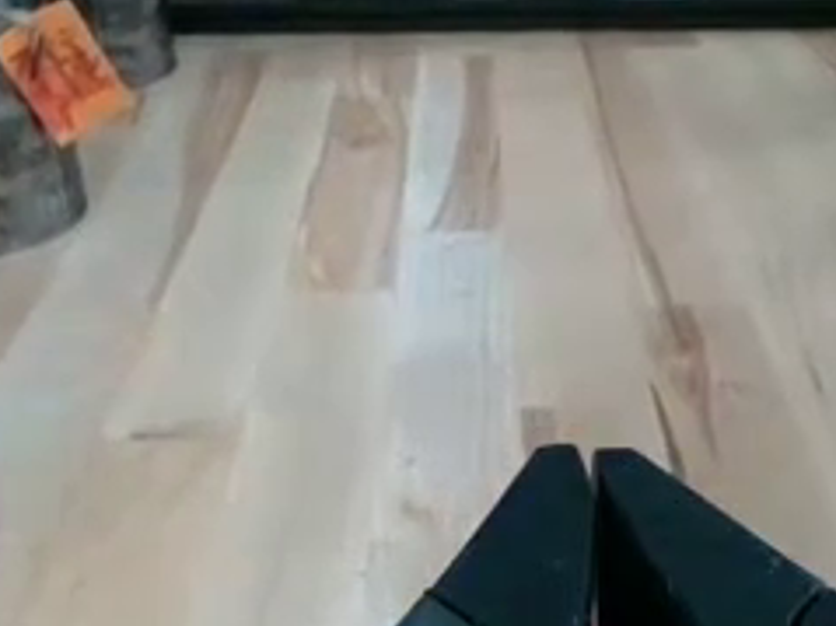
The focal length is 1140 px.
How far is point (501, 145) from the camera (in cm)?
55.7
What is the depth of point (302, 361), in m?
0.39
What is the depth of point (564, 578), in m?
0.08
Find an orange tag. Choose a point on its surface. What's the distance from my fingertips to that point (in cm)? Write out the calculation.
Where the fingertips would meet: pixel (611, 508), depth ≈ 10.9 cm
Orange tag: pixel (61, 71), depth ≈ 44.4 cm
Forward = object depth - fingertip depth = 44.4 - 10.9 = 33.5 cm
Right of the fingertips ≈ -18.2 cm
Down from the fingertips ≈ -11.3 cm
Straight-line distance = sqrt(forward^2 + right^2 + down^2) = sqrt(33.5^2 + (-18.2)^2 + (-11.3)^2) = 39.8 cm
